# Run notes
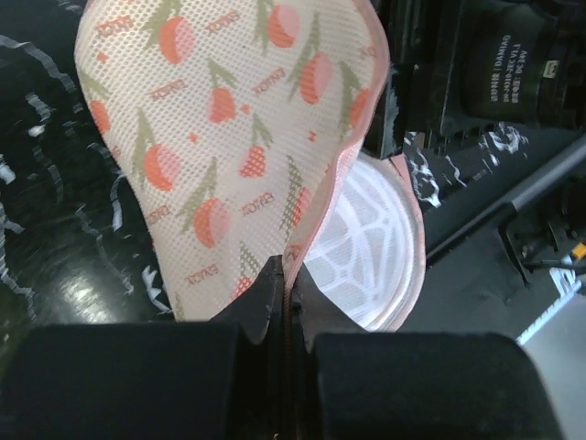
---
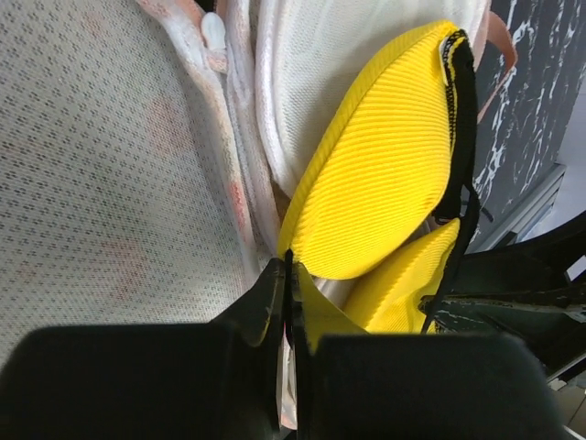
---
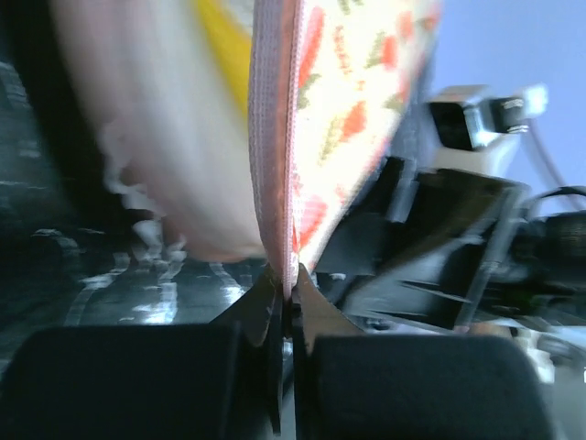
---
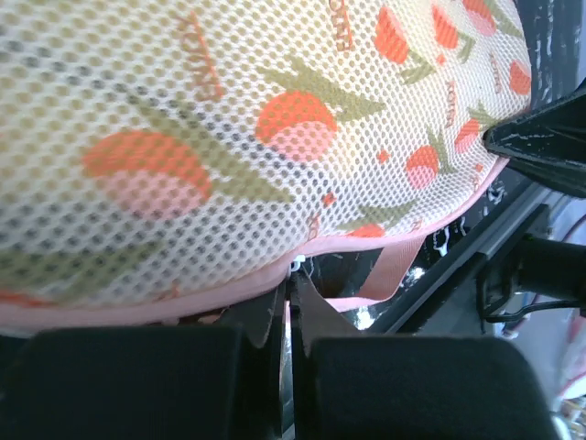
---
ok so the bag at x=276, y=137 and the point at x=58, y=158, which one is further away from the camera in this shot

That would be the bag at x=276, y=137.

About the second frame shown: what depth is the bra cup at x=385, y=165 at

Looks like 15.9 cm.

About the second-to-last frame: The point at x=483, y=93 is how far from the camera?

Roughly 24.5 cm from the viewpoint.

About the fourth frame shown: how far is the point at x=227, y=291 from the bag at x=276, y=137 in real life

Somewhere around 4.4 cm.

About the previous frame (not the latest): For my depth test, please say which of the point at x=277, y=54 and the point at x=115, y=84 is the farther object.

The point at x=115, y=84, by depth.

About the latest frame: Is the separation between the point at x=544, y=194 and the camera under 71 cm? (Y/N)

Y

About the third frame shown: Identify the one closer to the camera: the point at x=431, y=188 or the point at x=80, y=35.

The point at x=80, y=35 is nearer.

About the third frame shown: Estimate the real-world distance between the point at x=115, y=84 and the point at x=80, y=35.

Straight line: 1.7 cm.

